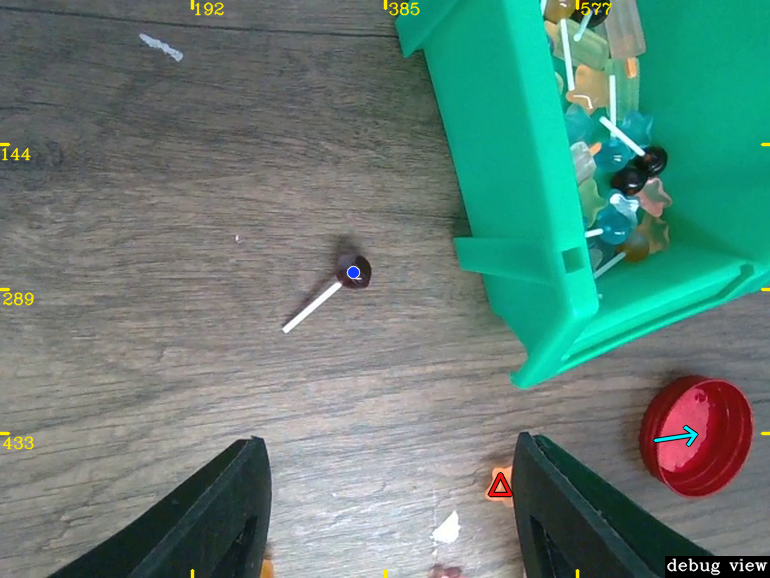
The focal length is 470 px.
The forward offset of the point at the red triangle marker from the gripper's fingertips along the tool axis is 9.2 centimetres.
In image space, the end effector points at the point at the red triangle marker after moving down.
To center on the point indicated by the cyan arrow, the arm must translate right.
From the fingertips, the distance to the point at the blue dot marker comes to 9.8 centimetres.
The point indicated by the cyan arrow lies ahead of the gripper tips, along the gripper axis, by 13.1 centimetres.
